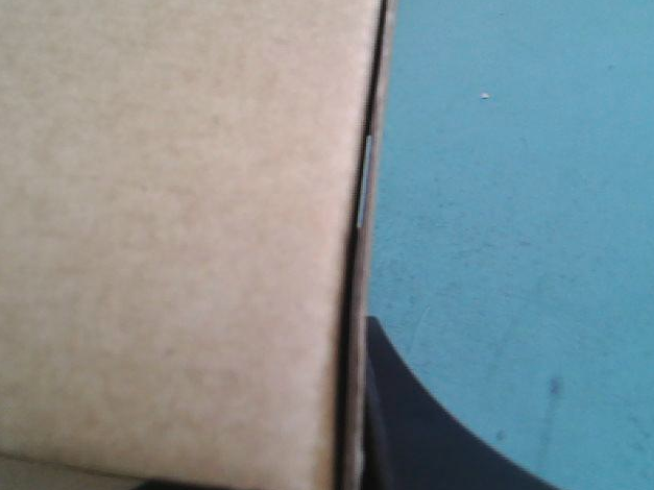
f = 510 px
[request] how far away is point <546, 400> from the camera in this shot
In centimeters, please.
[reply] The camera is separated from point <546, 400> by 26.1 centimeters.
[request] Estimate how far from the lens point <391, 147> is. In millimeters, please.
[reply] From the viewpoint of this photo, point <391, 147> is 314 millimeters away.
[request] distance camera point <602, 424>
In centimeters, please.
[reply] Point <602, 424> lies at roughly 25.8 centimeters from the camera.
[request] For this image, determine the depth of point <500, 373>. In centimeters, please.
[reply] The distance from the camera to point <500, 373> is 26.6 centimeters.
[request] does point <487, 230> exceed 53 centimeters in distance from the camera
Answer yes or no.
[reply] No.
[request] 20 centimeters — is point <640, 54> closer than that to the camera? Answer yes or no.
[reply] No.
